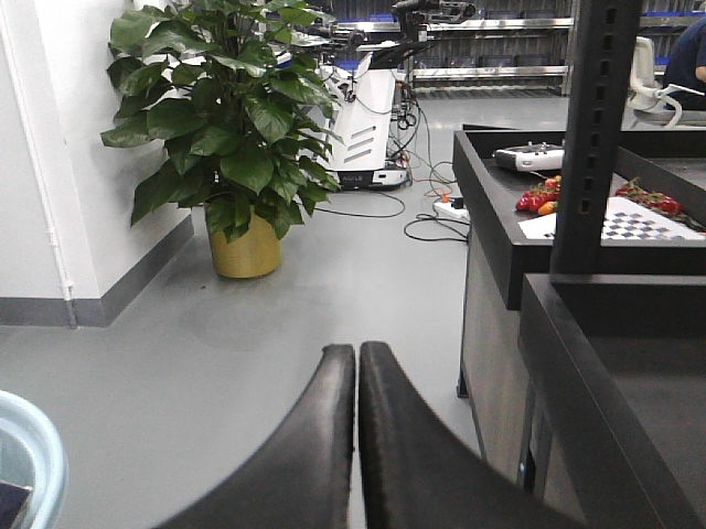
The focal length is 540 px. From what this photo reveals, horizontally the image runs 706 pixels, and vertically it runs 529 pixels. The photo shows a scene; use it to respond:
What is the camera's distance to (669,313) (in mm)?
633

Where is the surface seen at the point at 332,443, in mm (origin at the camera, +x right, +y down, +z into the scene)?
(-2, 28, 78)

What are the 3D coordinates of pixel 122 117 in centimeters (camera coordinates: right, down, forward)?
(-81.7, -47.0, 198.2)

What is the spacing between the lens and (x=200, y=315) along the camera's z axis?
2.04 metres

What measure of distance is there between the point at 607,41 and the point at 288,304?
5.493ft

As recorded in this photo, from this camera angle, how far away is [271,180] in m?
1.98

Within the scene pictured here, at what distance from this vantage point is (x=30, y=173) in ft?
5.86

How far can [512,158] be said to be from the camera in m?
1.23

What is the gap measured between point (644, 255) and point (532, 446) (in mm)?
315

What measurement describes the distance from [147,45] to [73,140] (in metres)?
0.39

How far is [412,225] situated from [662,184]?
1805 mm

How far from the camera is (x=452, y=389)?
162.3cm

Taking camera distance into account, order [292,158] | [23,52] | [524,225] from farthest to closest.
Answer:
1. [292,158]
2. [23,52]
3. [524,225]

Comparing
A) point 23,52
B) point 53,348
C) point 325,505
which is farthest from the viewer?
point 53,348

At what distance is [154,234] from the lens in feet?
7.76

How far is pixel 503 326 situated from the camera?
103.7cm

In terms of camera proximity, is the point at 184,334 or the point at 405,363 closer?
the point at 405,363

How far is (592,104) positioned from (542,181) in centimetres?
60.2

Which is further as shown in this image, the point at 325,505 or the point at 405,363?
the point at 405,363

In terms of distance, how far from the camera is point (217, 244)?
7.356ft

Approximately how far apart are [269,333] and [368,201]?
1.52m

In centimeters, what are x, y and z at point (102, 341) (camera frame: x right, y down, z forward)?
(-84.9, 32.1, 188.9)

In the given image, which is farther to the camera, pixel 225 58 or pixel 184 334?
pixel 184 334
